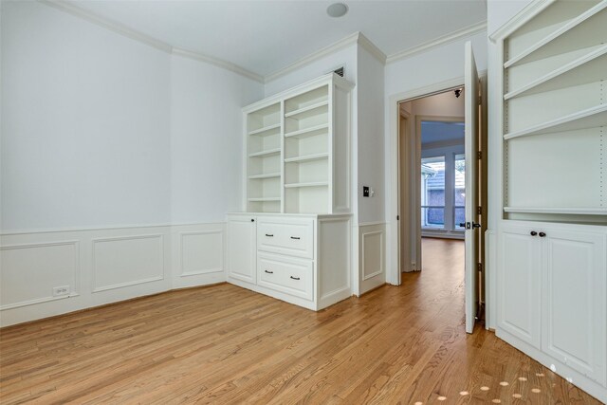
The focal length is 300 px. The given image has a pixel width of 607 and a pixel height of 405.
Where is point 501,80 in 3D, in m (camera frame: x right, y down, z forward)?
(1.46, -0.90, 2.18)

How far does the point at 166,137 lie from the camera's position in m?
3.47

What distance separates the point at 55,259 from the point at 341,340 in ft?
8.68

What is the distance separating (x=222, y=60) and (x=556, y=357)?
4296 millimetres

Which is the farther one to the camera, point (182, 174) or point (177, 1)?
point (182, 174)

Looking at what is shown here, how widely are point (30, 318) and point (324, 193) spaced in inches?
119

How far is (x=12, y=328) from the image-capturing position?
2.45 metres

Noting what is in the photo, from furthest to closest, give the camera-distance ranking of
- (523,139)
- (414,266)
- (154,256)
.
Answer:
1. (414,266)
2. (154,256)
3. (523,139)

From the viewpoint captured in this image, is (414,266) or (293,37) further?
(414,266)

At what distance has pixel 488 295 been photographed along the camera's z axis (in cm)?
235

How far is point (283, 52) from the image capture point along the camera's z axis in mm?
3635

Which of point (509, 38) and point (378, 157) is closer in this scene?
point (509, 38)

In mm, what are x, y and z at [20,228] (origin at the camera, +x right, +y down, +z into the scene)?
(-2414, 218, 2523)

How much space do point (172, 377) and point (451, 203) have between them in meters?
8.73

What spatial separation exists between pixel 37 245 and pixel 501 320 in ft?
12.6

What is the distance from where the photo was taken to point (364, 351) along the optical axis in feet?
6.70

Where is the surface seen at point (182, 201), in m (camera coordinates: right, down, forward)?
(-1.46, -0.01, 3.57)

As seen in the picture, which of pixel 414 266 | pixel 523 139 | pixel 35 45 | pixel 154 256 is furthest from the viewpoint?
pixel 414 266

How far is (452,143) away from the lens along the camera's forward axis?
8.70m

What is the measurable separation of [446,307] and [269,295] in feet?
5.94

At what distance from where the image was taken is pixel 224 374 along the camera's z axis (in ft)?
5.85

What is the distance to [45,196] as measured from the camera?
264 cm

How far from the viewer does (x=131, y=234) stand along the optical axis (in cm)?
317
